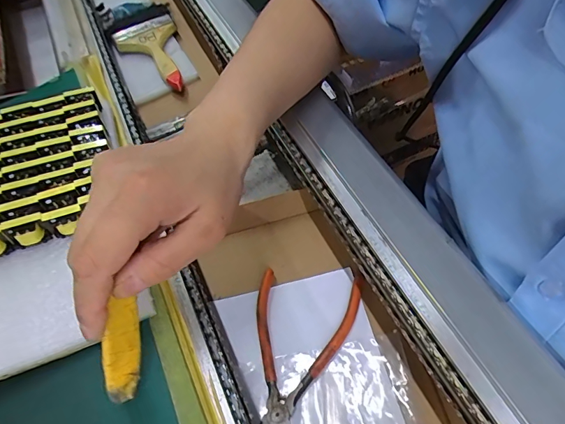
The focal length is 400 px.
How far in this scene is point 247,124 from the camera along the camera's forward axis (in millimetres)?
261

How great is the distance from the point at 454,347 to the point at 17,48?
27.90 inches

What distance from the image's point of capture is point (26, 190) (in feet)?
0.96

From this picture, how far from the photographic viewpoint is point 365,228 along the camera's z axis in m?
0.28

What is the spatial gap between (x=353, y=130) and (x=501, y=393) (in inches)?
8.23

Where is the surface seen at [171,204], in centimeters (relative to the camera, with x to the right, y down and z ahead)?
(-5.3, -0.3, 19.5)

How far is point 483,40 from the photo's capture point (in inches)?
9.57

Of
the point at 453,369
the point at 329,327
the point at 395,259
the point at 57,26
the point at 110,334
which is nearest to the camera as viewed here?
the point at 110,334

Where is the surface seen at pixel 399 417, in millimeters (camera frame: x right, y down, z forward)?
(90, 158, 302)

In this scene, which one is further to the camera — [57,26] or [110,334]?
[57,26]

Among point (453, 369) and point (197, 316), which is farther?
point (197, 316)

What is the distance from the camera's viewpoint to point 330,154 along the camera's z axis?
1.048ft

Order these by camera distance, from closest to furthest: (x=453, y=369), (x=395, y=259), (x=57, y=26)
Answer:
(x=453, y=369) < (x=395, y=259) < (x=57, y=26)

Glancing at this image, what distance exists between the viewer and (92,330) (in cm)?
19.4

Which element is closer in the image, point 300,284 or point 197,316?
point 197,316

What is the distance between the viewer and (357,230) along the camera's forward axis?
0.29 m

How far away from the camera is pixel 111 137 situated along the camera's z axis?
13.90 inches

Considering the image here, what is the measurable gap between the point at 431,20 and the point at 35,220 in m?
0.29

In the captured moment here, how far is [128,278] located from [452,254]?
193 mm

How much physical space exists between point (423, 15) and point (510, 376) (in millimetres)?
220

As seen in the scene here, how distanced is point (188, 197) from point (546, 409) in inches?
8.35

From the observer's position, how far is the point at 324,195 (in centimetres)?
31.3

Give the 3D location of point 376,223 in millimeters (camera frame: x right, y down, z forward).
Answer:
(65, 9, 280)
